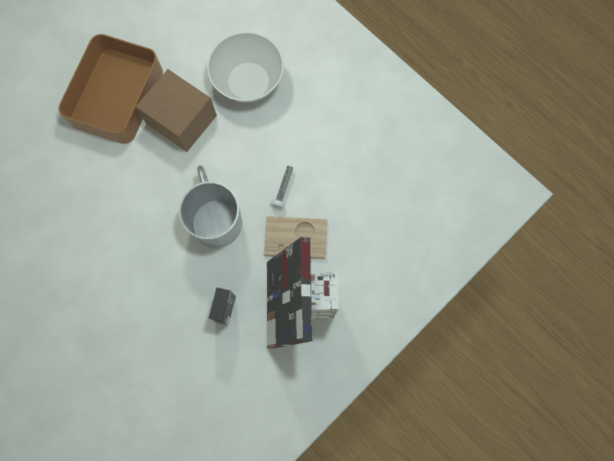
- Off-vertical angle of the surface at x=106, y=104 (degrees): 90°
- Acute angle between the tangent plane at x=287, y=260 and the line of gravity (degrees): 18°
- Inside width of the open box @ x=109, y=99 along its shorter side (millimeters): 115 mm
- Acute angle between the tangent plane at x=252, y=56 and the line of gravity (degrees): 32°
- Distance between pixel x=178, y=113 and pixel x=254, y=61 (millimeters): 179 mm
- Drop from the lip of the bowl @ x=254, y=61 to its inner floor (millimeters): 51 mm
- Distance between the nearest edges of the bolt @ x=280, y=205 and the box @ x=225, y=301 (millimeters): 158 mm
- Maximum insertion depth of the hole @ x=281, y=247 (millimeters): 4 mm
